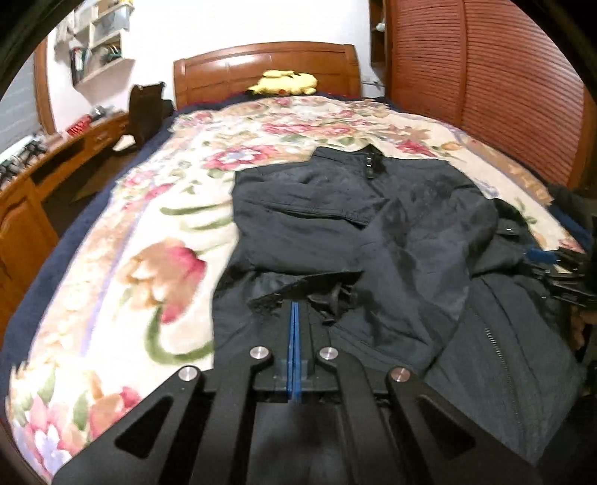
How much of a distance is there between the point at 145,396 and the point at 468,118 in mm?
1366

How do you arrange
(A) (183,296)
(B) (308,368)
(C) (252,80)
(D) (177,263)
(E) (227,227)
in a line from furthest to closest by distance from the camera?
(C) (252,80)
(E) (227,227)
(D) (177,263)
(A) (183,296)
(B) (308,368)

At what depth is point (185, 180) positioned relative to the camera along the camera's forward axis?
1.601 feet

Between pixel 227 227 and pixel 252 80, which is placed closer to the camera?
pixel 227 227

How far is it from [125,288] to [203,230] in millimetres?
152

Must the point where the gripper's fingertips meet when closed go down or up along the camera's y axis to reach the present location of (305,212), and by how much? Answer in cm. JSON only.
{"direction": "up", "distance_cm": 8.1}

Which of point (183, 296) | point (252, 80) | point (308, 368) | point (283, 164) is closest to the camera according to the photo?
point (308, 368)

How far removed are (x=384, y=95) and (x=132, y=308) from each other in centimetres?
182.1

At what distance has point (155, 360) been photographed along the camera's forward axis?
18.2 cm

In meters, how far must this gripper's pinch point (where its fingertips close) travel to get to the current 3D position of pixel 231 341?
0.093

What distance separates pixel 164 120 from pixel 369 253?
154.2 cm

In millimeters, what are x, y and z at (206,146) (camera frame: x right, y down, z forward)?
(-307, -346, 685)

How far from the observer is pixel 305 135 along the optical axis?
2.319ft

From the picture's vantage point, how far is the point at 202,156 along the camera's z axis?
0.605 m

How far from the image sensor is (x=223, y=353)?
0.176 m

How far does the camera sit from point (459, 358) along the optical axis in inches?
5.64

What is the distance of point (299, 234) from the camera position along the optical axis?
0.281 m

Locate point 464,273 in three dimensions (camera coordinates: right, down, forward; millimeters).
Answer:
(175, 27, 193)

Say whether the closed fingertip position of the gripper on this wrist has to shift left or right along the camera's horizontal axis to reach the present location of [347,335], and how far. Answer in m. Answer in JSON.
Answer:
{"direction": "right", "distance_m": 0.042}

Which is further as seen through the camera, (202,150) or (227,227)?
(202,150)

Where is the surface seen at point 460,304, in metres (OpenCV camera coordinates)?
(0.155, 0.054, 0.172)

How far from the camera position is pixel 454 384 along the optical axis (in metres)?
0.127

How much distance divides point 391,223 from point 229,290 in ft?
0.664

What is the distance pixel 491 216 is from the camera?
0.258 metres

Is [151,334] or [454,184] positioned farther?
[454,184]

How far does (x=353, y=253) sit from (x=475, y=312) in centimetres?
15.1

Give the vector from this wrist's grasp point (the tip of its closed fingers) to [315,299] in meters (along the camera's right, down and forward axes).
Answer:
(0.017, 0.011, 0.073)
